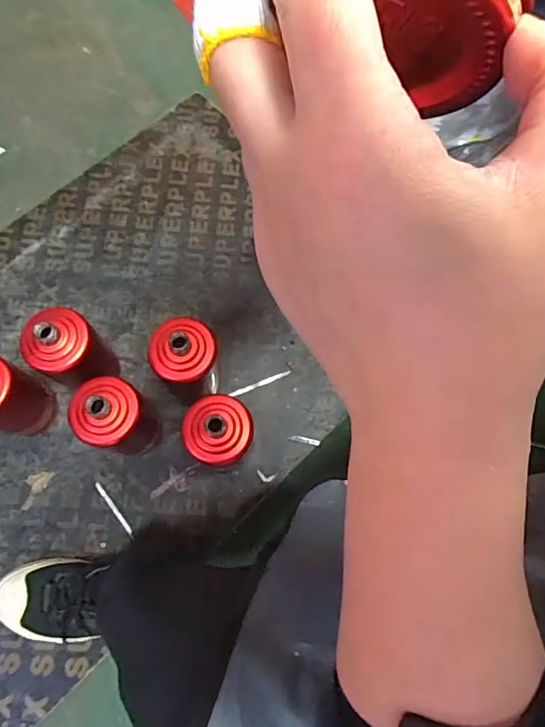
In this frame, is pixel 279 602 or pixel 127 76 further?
pixel 127 76

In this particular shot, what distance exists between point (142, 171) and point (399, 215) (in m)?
0.832

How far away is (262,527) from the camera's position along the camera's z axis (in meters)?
0.694

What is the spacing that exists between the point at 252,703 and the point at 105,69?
1.177m

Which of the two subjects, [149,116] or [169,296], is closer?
[169,296]

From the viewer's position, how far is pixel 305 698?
0.671 ft

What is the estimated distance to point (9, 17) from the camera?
3.640ft

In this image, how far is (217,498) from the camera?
2.310 ft

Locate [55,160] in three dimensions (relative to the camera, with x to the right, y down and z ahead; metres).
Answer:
(-0.432, -0.404, 0.977)

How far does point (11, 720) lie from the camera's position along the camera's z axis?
2.001 feet

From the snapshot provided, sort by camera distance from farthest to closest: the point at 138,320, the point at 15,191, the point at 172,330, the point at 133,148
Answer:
the point at 15,191 > the point at 133,148 > the point at 138,320 > the point at 172,330

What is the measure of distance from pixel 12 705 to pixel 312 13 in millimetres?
795

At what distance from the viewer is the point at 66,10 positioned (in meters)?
1.143

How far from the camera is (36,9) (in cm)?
113.1

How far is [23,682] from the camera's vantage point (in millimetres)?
627

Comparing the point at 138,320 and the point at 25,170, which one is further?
the point at 25,170

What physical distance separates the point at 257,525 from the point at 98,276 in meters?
0.458

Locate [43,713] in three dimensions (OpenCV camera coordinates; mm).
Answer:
(-288, 440, 619)

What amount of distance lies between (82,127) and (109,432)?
73.6cm

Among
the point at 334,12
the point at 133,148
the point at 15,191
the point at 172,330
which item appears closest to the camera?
the point at 334,12

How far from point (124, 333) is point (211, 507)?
29.7cm

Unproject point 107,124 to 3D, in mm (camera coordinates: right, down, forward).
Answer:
(-334, -483, 995)

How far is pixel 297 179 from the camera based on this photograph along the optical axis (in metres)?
0.118
